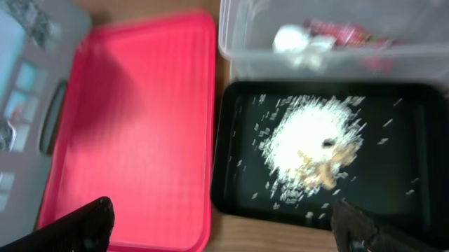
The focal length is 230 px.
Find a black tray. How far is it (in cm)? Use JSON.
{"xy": [412, 157], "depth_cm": 28.1}
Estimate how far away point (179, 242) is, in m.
0.33
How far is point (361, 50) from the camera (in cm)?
23.3
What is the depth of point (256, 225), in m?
0.31
